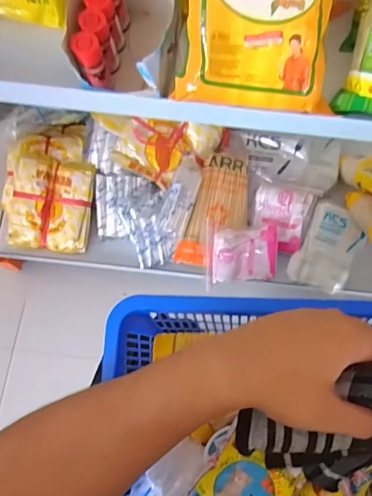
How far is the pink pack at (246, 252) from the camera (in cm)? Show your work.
Endpoints: (207, 255), (277, 255)
Real size ≈ 12.6 cm
Size in pixels = 277 − 207 = 70 px
Focal length ≈ 430 px
Depth = focal length × real size ÷ size in pixels = 430 × 12.6 ÷ 70 = 77.4 cm
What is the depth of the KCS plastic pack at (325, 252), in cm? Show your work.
Endpoints: (344, 208), (308, 286)
Real size ≈ 16.0 cm
Size in pixels = √((344 − 308)² + (286 − 208)²) = 86 px
Depth = focal length × real size ÷ size in pixels = 430 × 16.0 ÷ 86 = 80.0 cm
